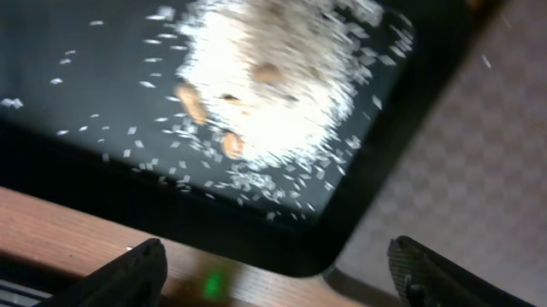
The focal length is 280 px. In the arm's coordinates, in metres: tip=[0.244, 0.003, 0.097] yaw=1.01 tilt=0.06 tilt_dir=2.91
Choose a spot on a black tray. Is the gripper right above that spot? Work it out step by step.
Black tray: pixel (55, 170)
Spot straight below the gripper: (277, 145)
Offset right in the picture ≈ -0.154 m
Offset up in the picture ≈ -0.018 m
Picture right, in the arm's axes = (cos(yaw), sin(yaw)) = (cos(1.01), sin(1.01)) = (0.532, 0.847)
Picture up, in the arm's axes = (-sin(yaw), cos(yaw)) = (-0.847, 0.532)
Move = offset right · picture right + offset up · picture up = -0.154 · (0.532, 0.847) + (-0.018) · (-0.847, 0.532) = (-0.067, -0.140) m
Goal = tip + move = (0.244, 0.003) + (-0.067, -0.140) = (0.177, -0.137) m
Length of the move = √((-0.067)² + (-0.140)²) = 0.155 m
Lined up (within 0.02 m)? 0.155 ≥ 0.02, so no
